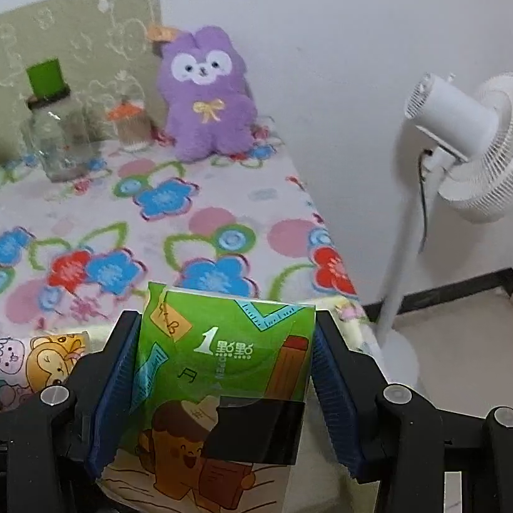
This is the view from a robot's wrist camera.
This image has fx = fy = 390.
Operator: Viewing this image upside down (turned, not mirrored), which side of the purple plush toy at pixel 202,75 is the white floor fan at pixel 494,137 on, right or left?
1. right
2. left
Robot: 2
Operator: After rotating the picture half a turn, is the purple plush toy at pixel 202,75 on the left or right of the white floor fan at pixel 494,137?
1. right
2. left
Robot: 1
